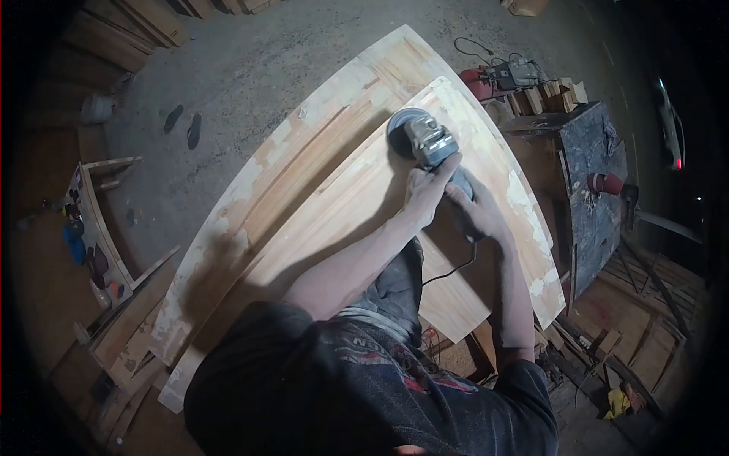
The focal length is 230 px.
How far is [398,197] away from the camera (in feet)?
1.571

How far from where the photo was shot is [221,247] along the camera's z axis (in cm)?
75.6

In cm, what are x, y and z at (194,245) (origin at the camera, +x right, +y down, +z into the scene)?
(-67.6, 8.5, 74.1)

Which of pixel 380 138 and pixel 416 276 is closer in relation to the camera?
pixel 380 138

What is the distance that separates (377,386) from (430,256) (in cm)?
73.5

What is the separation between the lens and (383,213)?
1.597ft

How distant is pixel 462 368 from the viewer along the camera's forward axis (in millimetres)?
1618

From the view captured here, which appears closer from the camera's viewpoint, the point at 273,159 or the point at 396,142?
the point at 396,142

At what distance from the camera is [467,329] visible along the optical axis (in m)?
0.979

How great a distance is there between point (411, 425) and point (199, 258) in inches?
36.59

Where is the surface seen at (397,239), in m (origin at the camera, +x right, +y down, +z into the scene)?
(0.054, 0.026, 0.383)

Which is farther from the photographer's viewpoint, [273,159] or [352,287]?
[273,159]

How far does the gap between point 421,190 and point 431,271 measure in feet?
1.935

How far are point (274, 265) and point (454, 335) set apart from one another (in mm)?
948

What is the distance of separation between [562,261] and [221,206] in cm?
227.1

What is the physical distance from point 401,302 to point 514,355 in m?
0.365

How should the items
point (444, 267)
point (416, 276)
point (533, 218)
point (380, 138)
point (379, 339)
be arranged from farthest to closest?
point (444, 267) > point (416, 276) > point (533, 218) > point (380, 138) > point (379, 339)

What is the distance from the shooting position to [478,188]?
0.377 metres

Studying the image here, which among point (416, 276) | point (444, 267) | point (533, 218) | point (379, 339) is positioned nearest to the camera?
point (379, 339)

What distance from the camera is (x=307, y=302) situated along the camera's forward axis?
1.113 feet

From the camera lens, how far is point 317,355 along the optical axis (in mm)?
206

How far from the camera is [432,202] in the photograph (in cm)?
37.7

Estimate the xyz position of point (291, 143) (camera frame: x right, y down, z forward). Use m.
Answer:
(-0.235, -0.257, 0.688)
